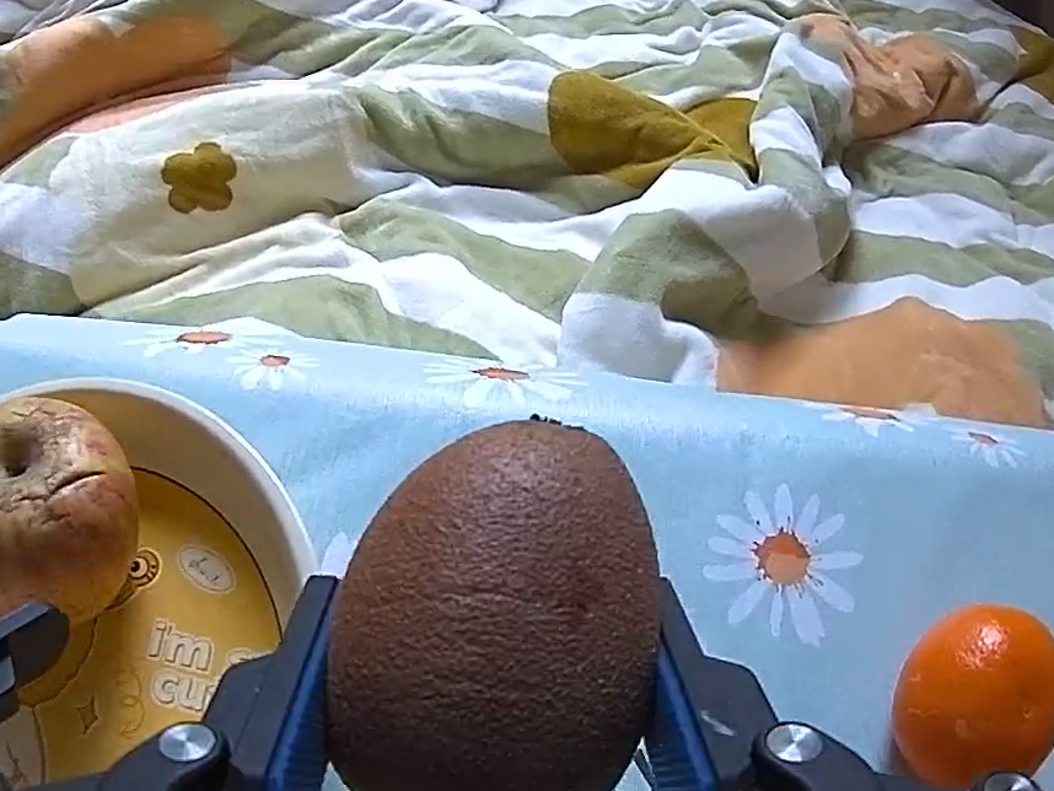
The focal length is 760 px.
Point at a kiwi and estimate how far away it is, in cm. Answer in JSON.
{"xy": [496, 600], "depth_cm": 9.2}
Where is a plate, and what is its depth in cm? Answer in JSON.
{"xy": [224, 560], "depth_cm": 22.7}
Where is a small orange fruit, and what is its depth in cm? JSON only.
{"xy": [982, 688], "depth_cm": 15.9}
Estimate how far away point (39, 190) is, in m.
0.55
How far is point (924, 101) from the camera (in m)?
0.65
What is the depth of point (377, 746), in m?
0.09
